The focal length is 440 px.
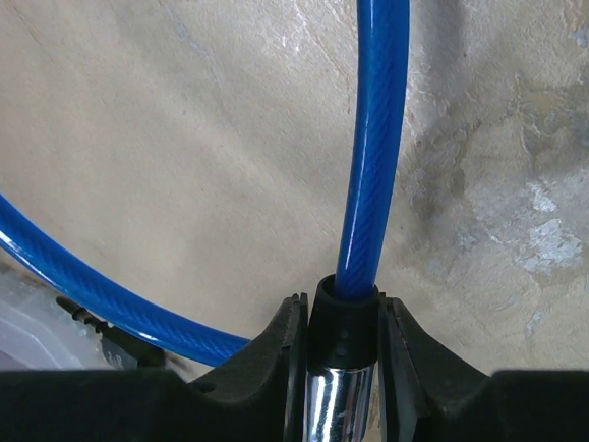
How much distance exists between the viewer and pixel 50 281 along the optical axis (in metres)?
0.159

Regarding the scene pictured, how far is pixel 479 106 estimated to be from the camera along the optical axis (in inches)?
4.84

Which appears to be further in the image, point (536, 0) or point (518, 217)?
point (518, 217)

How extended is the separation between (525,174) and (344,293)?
0.218ft

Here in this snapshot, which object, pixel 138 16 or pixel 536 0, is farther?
pixel 138 16

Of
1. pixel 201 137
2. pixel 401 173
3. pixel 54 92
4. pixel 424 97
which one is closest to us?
pixel 424 97

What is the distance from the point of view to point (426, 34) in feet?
0.392

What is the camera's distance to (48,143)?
279 millimetres

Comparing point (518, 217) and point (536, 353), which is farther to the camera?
point (536, 353)

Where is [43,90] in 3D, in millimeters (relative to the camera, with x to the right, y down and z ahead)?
(-127, -67, 244)

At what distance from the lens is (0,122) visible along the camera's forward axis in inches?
11.56

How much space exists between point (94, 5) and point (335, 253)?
139 mm

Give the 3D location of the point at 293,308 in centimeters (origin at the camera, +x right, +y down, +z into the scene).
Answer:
(0.0, 2.5, 13.0)

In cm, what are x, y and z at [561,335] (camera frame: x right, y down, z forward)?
(10.3, 4.5, 15.8)

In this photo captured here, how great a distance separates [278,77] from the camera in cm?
15.7

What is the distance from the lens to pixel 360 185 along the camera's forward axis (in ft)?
0.389

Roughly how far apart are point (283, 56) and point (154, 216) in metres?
0.148

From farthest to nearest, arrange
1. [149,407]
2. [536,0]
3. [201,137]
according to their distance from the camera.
[201,137] > [536,0] > [149,407]

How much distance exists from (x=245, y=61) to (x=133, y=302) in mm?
93

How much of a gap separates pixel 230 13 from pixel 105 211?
0.185 m

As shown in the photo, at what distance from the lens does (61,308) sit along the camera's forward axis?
44.8cm

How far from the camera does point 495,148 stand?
5.03 inches

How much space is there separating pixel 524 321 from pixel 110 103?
0.683 ft
